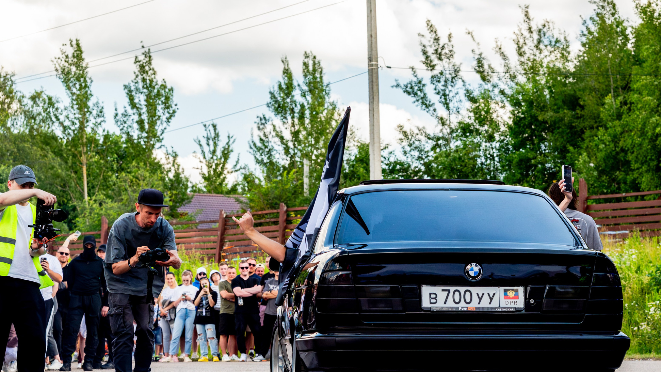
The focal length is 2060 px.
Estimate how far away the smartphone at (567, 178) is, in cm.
1235.0
